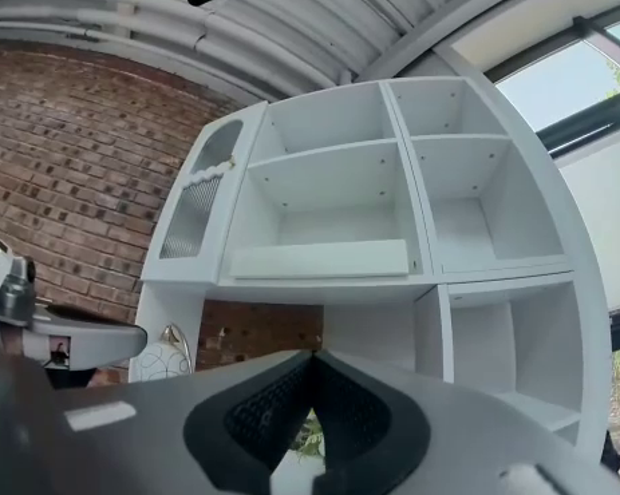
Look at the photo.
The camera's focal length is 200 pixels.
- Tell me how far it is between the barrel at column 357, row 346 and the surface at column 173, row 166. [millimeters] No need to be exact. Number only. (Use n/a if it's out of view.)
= n/a
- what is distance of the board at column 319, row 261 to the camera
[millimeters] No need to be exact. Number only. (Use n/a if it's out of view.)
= 336
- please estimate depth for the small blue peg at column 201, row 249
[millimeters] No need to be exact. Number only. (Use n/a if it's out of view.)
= n/a
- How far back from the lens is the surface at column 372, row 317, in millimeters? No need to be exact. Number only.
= 860
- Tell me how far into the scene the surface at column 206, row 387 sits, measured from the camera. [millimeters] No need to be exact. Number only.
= 61
